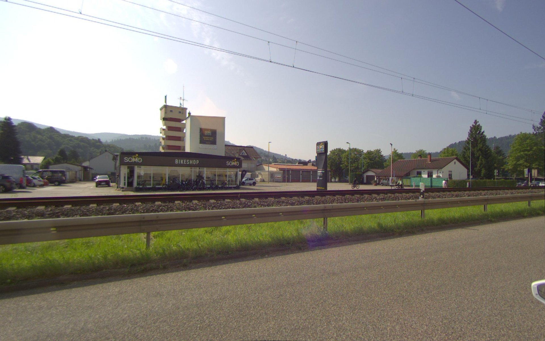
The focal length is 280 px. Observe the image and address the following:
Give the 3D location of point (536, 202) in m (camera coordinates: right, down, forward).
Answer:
(13.53, 1.48, 14.47)

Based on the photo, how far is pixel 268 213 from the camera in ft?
19.9

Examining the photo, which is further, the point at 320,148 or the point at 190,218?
the point at 320,148

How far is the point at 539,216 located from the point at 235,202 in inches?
445

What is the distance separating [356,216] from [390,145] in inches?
1309

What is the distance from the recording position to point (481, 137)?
59971mm

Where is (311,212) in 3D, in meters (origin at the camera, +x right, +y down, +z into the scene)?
(0.88, 0.91, 6.59)

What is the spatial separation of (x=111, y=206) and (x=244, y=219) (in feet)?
16.2

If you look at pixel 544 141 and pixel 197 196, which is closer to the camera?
pixel 197 196

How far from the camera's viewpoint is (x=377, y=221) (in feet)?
24.0

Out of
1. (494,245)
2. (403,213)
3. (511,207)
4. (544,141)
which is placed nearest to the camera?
(494,245)

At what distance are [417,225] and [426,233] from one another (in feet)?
1.62

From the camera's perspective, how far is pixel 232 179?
37229 mm

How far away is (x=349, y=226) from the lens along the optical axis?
23.3 feet

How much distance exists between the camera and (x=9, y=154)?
7827cm

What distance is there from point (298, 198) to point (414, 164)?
55.4m

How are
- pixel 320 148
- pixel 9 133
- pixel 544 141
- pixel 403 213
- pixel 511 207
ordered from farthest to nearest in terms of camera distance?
pixel 9 133 > pixel 544 141 > pixel 320 148 > pixel 511 207 > pixel 403 213

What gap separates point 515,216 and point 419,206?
487 cm

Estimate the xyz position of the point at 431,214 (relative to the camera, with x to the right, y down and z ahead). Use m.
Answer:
(5.13, 1.31, 9.12)

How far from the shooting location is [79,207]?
7.92m

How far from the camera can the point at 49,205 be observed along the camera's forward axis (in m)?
8.22

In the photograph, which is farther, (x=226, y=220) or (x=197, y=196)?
(x=197, y=196)

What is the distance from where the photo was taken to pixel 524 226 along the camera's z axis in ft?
27.7
